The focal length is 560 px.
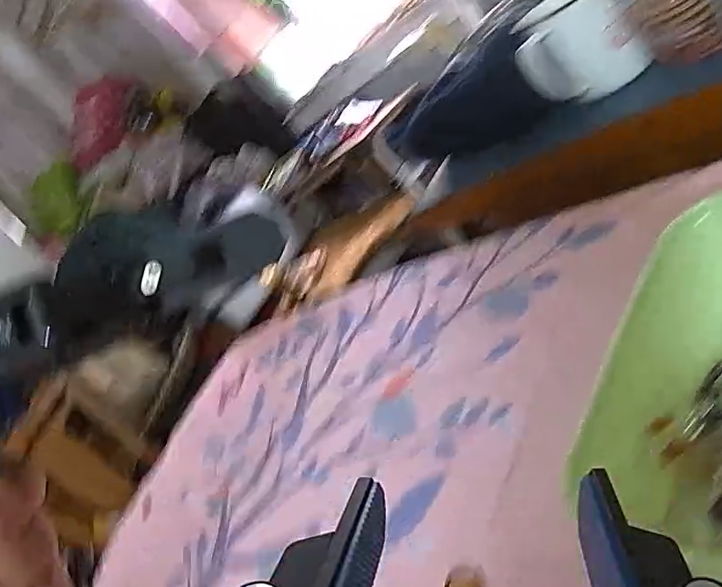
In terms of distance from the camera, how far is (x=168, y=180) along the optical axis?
2369mm

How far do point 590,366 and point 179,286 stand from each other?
220mm

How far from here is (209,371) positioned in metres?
1.833

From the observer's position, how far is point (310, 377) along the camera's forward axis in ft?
1.793

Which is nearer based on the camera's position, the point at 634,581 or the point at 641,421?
the point at 634,581

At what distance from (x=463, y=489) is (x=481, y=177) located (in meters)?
0.296

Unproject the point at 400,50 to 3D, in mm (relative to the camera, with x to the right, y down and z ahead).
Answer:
(74, -599, 1292)

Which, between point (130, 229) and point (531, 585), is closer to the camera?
point (531, 585)

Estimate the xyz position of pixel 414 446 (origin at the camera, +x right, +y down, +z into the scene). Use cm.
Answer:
(3.3, 9.7, 34.4)

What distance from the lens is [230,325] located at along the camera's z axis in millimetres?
1819

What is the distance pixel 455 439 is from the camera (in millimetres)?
319

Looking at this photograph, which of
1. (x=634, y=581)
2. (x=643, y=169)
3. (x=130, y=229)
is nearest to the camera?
(x=634, y=581)

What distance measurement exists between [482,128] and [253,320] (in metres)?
1.448

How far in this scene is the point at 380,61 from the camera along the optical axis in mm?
1966

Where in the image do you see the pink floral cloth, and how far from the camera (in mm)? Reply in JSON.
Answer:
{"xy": [328, 389], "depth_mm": 498}

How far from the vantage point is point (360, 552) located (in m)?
0.093

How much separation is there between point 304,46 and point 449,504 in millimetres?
2081

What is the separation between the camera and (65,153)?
7.789 ft
